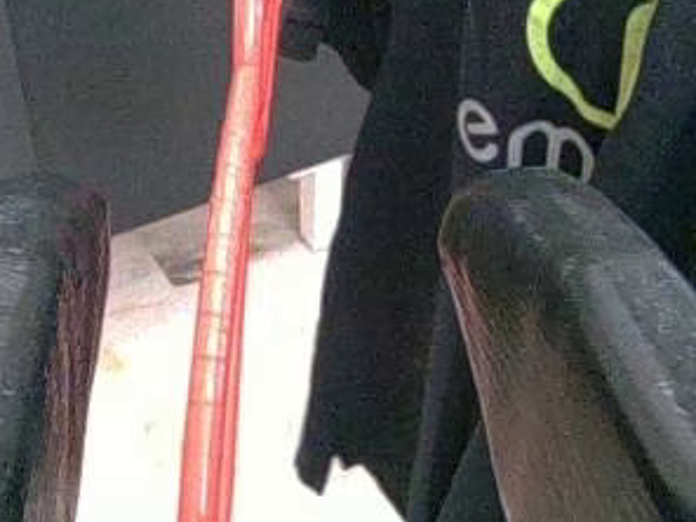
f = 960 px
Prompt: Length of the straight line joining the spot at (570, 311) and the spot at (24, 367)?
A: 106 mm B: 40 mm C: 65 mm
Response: B

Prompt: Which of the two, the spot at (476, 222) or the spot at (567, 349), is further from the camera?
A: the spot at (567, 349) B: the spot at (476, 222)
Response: B

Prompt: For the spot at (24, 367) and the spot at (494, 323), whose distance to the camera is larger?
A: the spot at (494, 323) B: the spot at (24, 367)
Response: A

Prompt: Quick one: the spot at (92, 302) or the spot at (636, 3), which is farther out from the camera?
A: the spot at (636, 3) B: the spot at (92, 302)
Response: A

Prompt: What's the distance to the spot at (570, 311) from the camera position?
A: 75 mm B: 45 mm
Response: A

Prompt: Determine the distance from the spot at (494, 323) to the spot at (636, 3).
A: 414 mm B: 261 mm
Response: B

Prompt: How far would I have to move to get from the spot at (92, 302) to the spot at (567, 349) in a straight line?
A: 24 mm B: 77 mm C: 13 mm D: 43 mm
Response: D

